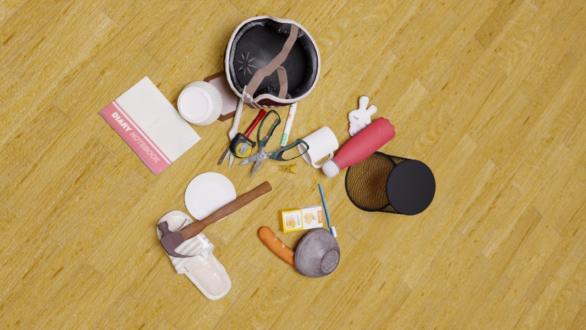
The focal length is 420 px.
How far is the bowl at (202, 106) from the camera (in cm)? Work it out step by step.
Edge pixels: (177, 103), (223, 103)
Actual size parallel to the image plane: about 11.6 cm
Size in the image = 223 - 177 = 46 px
Depth = focal length * actual size / size in the image = 420 * 11.6 / 46 = 105.9 cm
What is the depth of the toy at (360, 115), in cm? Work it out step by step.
Edge pixels: (373, 104), (350, 136)
Actual size parallel to the image plane: about 11.3 cm
Size in the image = sqrt((373 - 350)^2 + (136 - 104)^2) = 39 px
Depth = focal length * actual size / size in the image = 420 * 11.3 / 39 = 121.7 cm
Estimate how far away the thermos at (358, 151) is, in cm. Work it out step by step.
Edge pixels: (324, 173), (391, 123)
Actual size parallel to the image plane: about 23.6 cm
Size in the image = sqrt((391 - 324)^2 + (173 - 123)^2) = 84 px
Depth = focal length * actual size / size in the image = 420 * 23.6 / 84 = 118.0 cm
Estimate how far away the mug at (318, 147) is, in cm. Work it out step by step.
Edge pixels: (304, 159), (334, 134)
Actual size parallel to the image plane: about 11.1 cm
Size in the image = sqrt((334 - 304)^2 + (159 - 134)^2) = 39 px
Depth = focal length * actual size / size in the image = 420 * 11.1 / 39 = 119.5 cm
